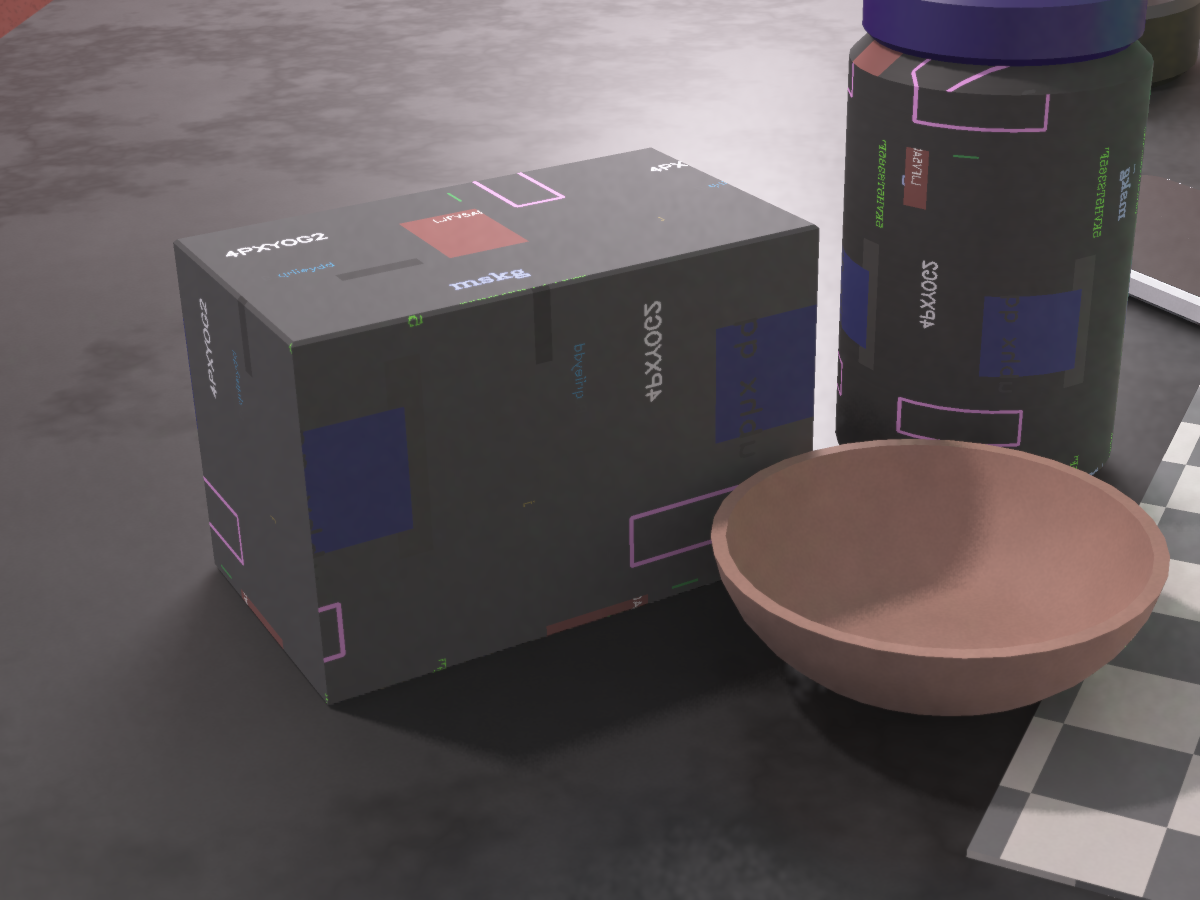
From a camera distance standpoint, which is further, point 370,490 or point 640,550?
point 640,550

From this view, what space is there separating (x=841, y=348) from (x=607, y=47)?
17.20 inches

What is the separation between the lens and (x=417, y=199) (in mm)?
416

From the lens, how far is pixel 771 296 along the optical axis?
396mm

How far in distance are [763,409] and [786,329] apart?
0.018 m

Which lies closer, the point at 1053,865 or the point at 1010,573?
the point at 1053,865

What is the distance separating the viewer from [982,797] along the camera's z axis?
34.7 centimetres

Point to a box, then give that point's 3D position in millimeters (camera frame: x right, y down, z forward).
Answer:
(491, 404), at (-21, -9, 370)

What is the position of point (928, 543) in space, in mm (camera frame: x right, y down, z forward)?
(72, 21, 411)

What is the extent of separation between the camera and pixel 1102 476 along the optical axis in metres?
0.462

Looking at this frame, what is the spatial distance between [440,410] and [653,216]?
0.071 meters

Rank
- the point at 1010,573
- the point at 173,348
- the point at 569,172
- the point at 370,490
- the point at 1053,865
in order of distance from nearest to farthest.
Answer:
the point at 1053,865
the point at 370,490
the point at 1010,573
the point at 569,172
the point at 173,348

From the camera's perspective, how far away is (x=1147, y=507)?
1.455ft

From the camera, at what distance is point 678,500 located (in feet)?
1.325

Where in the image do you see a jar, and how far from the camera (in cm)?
[991, 222], 41.1 cm

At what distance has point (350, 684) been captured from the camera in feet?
1.241

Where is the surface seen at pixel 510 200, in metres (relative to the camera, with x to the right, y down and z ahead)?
(-0.020, -0.055, 0.414)

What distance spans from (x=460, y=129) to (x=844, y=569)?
0.388m

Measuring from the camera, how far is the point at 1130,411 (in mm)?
495
